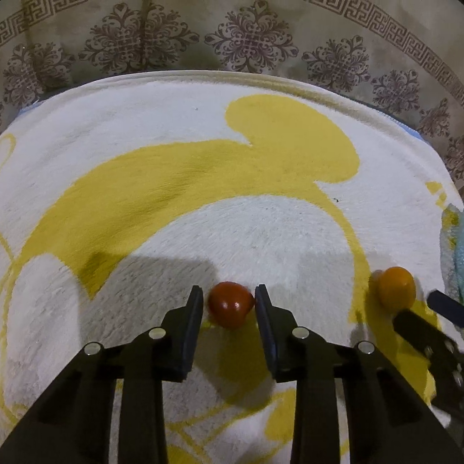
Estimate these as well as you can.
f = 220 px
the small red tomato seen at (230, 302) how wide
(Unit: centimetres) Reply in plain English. The small red tomato seen at (230, 302) is roughly 2.5 cm across.
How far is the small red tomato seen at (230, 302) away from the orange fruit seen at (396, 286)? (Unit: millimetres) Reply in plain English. The distance from the small red tomato seen at (230, 302) to the orange fruit seen at (396, 286) is 129 mm.
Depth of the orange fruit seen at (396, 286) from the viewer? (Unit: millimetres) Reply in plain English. The estimated depth of the orange fruit seen at (396, 286) from the camera is 130 mm.
